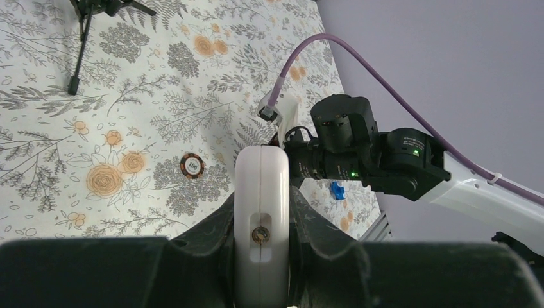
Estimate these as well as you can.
The z-distance from the camera to the remote at 261,219 is 8.0 cm.
The image puts pixel 349,83 at a depth of 88.0 cm.
Along the camera's viewing axis, pixel 210,42 is 50.8 cm out.
As far as I can tell, pixel 138,185 is 36.3 cm from the camera.
From the camera, pixel 331,70 is more distant than pixel 176,106 by 41.1 cm.
When pixel 426,57 and pixel 174,188 are compared by camera distance, the farther is pixel 426,57.
